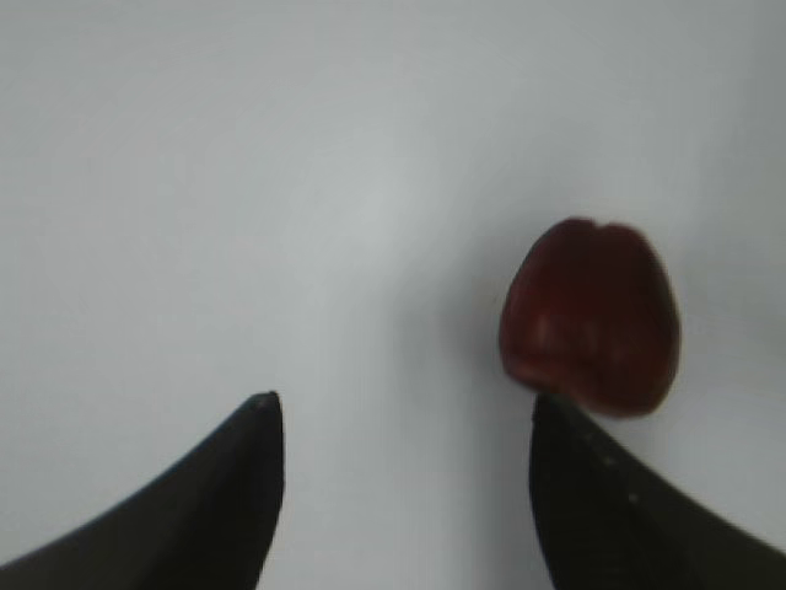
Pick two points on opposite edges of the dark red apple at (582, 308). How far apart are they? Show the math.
True size ≈ 7.3 cm
Edges: (512, 283), (679, 343)
Apparent size = √((679 − 512)² + (343 − 283)²) = 177 px
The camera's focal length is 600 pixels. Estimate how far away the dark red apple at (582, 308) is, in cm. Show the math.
Depth = focal length × true size / apparent size = 600 × 7.3 / 177 = 24.7 cm
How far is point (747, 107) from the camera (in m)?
0.278
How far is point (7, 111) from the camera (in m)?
0.321
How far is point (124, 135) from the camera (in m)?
0.314
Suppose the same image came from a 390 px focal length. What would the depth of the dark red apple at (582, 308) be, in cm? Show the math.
Depth = focal length × true size / apparent size = 390 × 7.3 / 177 = 16.1 cm
